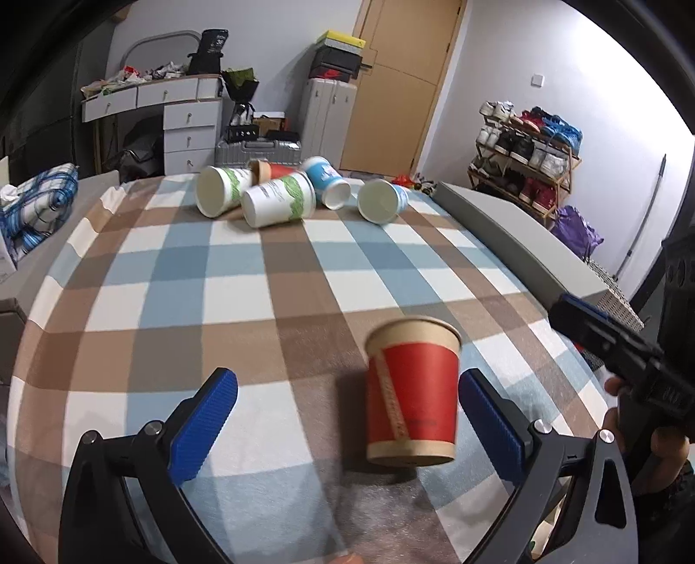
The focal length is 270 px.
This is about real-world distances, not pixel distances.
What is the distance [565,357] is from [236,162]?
1.45 metres

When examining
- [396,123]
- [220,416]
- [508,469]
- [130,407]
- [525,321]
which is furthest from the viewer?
[396,123]

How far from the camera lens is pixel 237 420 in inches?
5.80

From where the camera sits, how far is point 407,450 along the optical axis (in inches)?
4.52

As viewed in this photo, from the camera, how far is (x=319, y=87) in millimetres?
1170

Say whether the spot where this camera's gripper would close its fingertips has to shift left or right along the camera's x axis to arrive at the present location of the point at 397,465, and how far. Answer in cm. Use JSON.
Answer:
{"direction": "right", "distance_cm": 3.0}

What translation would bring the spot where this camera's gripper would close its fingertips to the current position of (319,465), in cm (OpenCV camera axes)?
(-1.7, 6.8, 0.8)

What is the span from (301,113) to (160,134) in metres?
0.93

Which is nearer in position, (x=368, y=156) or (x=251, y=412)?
(x=251, y=412)

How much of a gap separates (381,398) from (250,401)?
8.6 cm

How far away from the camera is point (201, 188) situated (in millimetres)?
303

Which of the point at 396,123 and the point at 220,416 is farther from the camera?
the point at 396,123

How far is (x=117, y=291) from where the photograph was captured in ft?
0.62

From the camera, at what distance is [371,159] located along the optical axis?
2058 mm

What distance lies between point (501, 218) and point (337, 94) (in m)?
1.31

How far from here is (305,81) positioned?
4.715 ft

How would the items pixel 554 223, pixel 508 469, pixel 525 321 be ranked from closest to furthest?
pixel 508 469 < pixel 525 321 < pixel 554 223

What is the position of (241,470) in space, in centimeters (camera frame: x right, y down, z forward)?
(-6.2, 10.2, 12.4)

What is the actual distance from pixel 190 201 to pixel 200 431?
0.39 meters

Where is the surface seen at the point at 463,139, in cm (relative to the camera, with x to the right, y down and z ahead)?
(92.1, -125.5, 171.5)

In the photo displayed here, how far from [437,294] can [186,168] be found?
160.8cm

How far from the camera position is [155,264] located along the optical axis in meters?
0.23

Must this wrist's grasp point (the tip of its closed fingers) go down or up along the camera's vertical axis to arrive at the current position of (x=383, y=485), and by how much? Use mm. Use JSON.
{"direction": "down", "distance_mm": 82}

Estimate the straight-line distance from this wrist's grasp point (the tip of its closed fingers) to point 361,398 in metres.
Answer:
0.07

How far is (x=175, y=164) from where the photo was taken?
119.5cm

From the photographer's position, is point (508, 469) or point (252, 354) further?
point (252, 354)

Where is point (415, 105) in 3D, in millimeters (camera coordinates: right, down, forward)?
(570, -1618, 1777)
